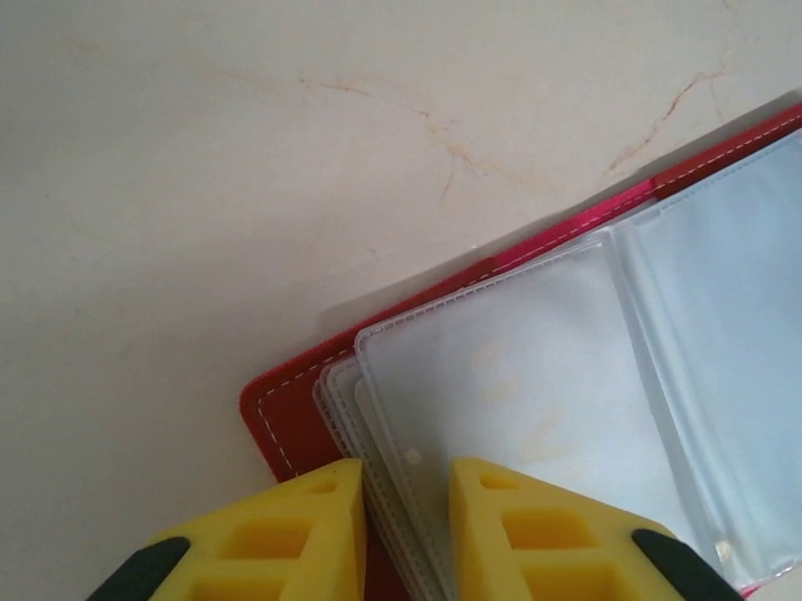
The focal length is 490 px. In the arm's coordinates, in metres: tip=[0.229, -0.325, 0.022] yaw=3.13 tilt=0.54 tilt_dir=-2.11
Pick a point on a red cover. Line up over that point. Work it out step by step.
Red cover: at (277, 406)
Where the gripper would land: (404, 477)
Error right in the image: about -0.024 m
Error up in the image: about 0.015 m
Image right, in the arm's axes = (cos(yaw), sin(yaw)) = (cos(3.13), sin(3.13)) = (-1.000, 0.012)
Image up, in the arm's axes = (-sin(yaw), cos(yaw)) = (-0.012, -1.000)
Move = error right * image right + error up * image up = -0.024 * (-1.000, 0.012) + 0.015 * (-0.012, -1.000) = (0.024, -0.015) m
New position = tip + move = (0.229, -0.325) + (0.024, -0.015) = (0.253, -0.340) m
Length of the move = sqrt(0.024^2 + (-0.015)^2) = 0.028 m
Lined up before the move (within 0.02 m)? 0.028 >= 0.02, so no
